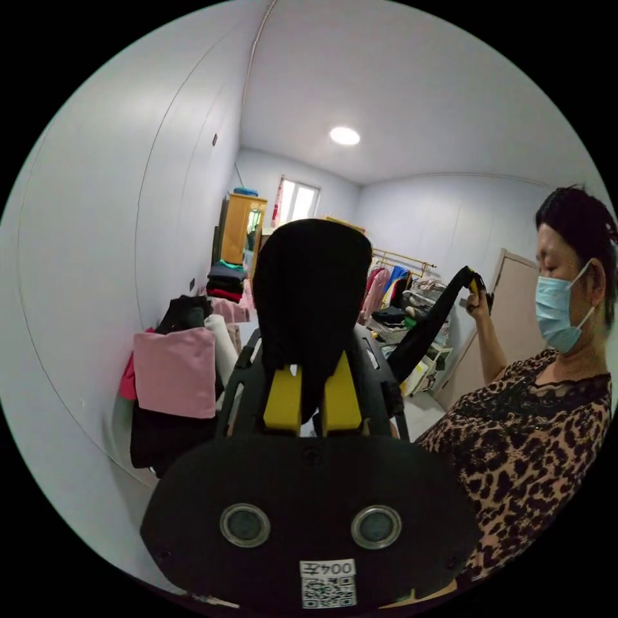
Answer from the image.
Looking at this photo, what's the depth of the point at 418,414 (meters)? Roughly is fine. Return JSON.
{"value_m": 2.42}
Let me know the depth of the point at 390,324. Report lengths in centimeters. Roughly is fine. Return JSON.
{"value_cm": 269}
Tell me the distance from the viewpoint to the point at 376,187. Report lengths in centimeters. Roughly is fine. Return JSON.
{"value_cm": 444}
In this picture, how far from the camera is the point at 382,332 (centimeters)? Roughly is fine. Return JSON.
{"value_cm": 272}
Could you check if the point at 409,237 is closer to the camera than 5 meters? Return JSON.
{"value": true}
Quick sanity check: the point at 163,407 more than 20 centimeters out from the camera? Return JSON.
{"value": true}
